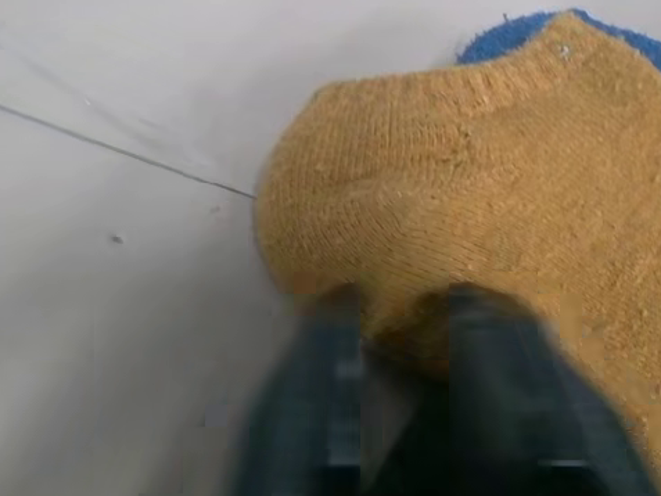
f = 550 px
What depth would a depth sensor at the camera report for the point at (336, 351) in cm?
7.2
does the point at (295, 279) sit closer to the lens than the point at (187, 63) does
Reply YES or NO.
YES
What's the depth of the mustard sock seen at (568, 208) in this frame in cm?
10.5
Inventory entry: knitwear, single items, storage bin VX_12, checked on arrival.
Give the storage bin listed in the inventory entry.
The storage bin listed is VX_12.
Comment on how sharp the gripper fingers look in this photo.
The gripper fingers at the bottom are dark and blurry.
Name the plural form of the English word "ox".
Oxen
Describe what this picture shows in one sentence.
A dark two-fingered gripper is at a mustard-coloured knitted sock on a pale surface, with some fuzzy blue material behind it.
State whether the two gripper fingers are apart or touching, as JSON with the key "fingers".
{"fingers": "apart"}
